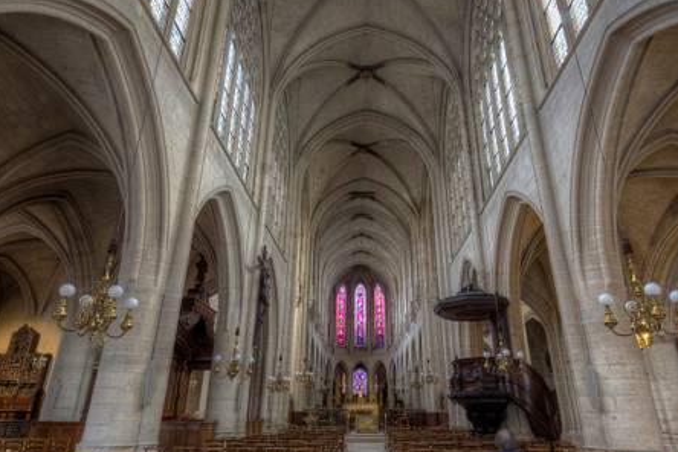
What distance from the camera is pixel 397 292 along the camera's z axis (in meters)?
42.9

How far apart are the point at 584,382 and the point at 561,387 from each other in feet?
36.1

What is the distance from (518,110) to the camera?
12.5 m

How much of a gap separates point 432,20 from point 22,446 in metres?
19.4

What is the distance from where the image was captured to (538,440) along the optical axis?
34.8 ft

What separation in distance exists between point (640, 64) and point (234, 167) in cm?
1115

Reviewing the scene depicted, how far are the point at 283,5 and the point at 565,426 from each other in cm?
2102

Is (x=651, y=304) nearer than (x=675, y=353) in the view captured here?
Yes

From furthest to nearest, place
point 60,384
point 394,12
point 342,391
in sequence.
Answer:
point 342,391, point 394,12, point 60,384

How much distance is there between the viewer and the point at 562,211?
30.9 ft

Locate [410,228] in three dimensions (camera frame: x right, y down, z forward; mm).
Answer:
(5435, 210, 32172)

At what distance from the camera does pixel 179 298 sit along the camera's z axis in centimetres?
968

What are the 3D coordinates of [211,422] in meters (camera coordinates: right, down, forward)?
(-3.63, 5.64, 12.18)

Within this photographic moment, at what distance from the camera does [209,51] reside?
12055mm

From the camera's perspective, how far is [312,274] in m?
32.3

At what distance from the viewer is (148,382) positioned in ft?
27.8

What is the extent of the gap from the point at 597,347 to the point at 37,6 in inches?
421

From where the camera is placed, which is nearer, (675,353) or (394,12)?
(675,353)

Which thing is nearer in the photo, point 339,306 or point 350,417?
point 350,417

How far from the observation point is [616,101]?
8.08 meters

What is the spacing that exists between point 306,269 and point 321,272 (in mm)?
10195

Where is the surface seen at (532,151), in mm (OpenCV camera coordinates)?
(4867, -1850, 10589)

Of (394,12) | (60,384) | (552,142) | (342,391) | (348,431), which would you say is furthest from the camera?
(342,391)
